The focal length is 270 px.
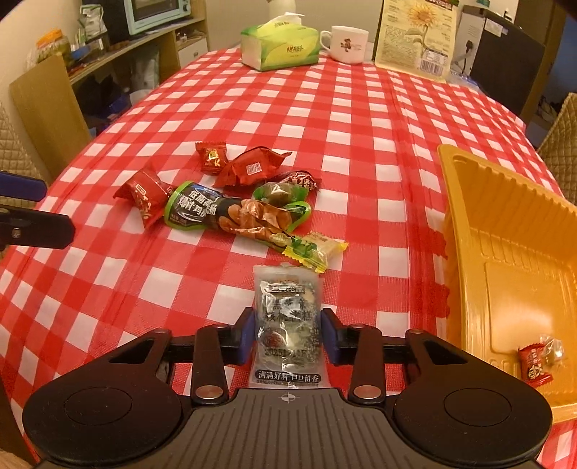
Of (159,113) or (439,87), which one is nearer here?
(159,113)

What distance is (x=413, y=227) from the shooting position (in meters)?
0.22

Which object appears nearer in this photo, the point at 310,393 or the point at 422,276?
the point at 310,393

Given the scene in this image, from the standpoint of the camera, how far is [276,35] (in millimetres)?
389

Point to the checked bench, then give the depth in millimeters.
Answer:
[360,119], 327 millimeters

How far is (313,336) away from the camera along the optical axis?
0.13 metres

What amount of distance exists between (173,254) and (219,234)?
1.60 inches

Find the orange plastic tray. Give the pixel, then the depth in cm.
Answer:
(512, 231), 20.6 cm

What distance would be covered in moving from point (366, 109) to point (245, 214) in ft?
0.92

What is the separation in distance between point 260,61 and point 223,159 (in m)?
0.31

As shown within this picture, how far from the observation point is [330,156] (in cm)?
27.6

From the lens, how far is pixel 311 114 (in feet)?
1.08

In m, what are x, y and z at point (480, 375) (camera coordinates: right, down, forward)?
(0.053, 0.034, 0.054)

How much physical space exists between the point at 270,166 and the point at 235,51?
0.53 meters

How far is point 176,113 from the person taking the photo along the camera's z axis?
0.34 m

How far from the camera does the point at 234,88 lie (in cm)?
38.5

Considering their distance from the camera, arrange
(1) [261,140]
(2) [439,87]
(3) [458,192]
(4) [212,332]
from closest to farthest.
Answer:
(4) [212,332] → (3) [458,192] → (1) [261,140] → (2) [439,87]

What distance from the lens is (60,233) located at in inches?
4.37

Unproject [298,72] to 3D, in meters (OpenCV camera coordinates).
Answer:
(0.021, -0.332, 0.431)
